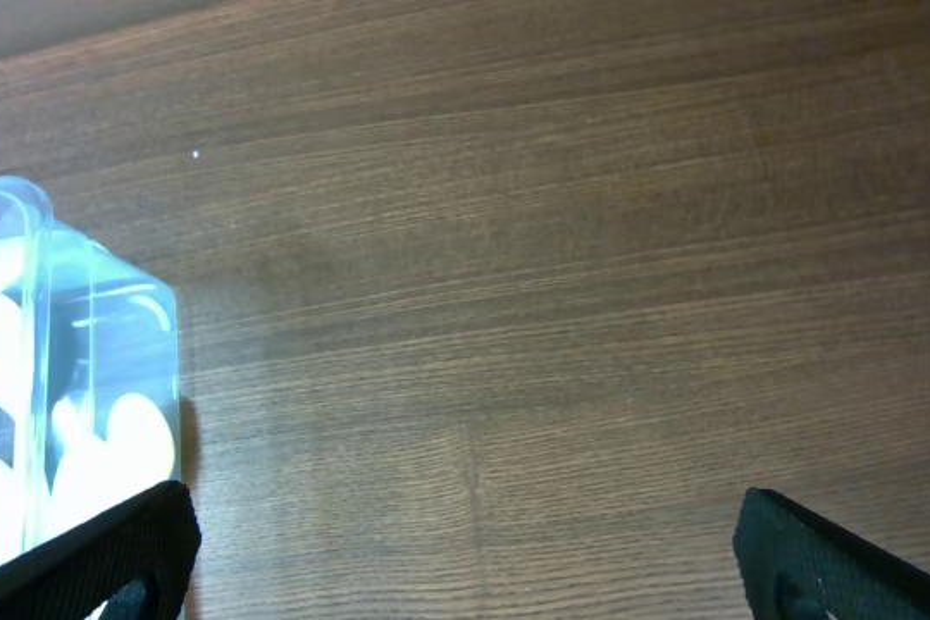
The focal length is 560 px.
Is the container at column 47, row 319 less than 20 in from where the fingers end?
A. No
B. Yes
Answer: B
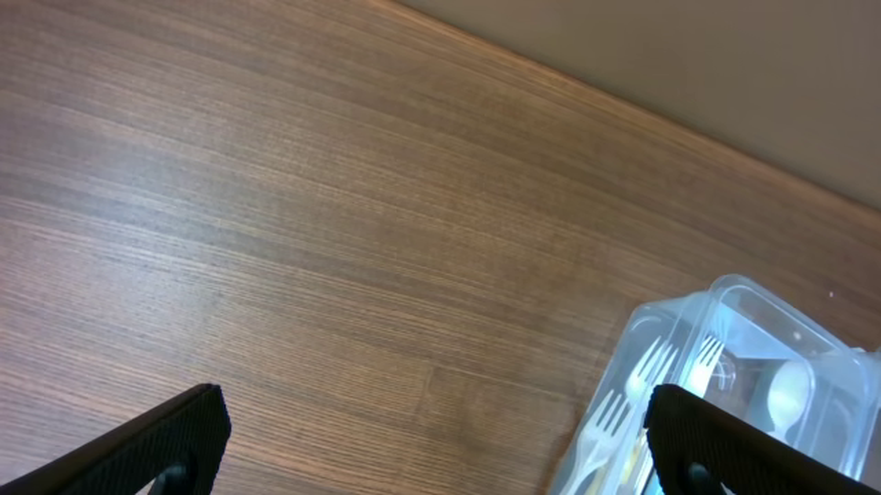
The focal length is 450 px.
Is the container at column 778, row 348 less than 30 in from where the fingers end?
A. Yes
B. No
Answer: A
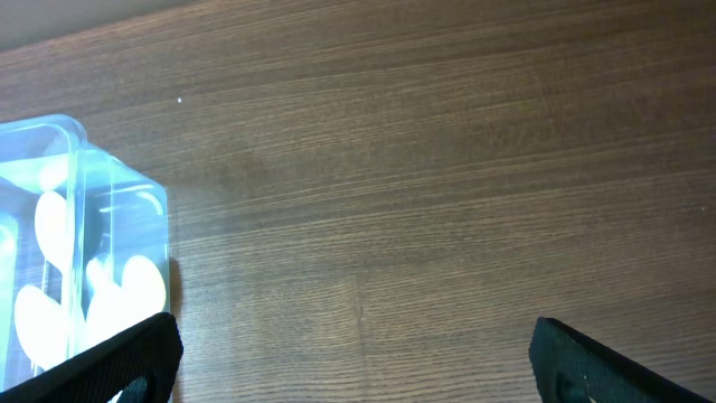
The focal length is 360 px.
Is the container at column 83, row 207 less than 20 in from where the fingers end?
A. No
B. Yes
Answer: B
